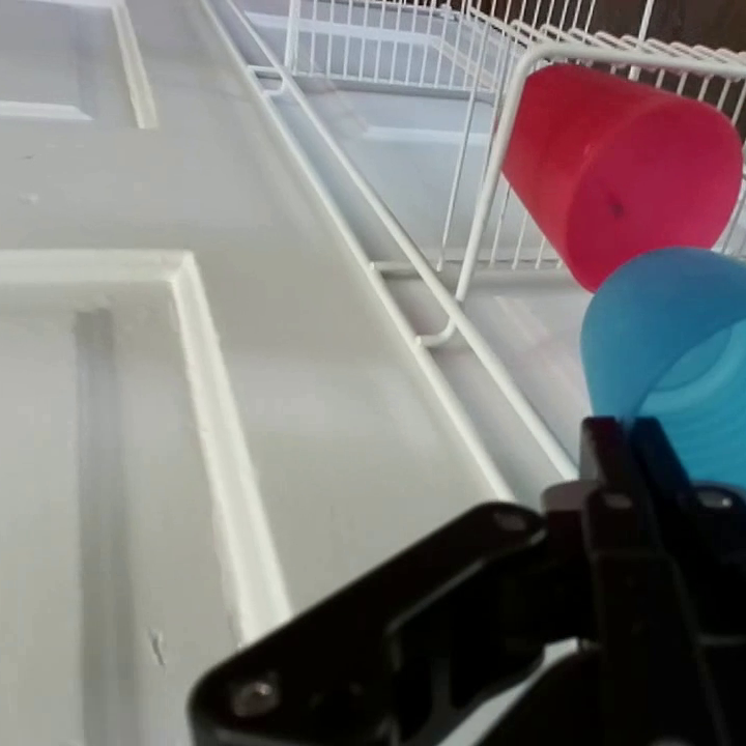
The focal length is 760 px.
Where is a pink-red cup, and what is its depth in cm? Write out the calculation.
Location: (622, 167)
Opposite edges: (588, 289), (646, 85)
Size in the image = √((646 − 588)² + (289 − 85)²) = 212 px
True size ≈ 7.6 cm
Depth = focal length × true size ÷ size in the image = 760 × 7.6 ÷ 212 = 27.2 cm
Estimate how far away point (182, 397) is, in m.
0.276
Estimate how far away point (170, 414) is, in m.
0.267
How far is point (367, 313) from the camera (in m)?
0.329
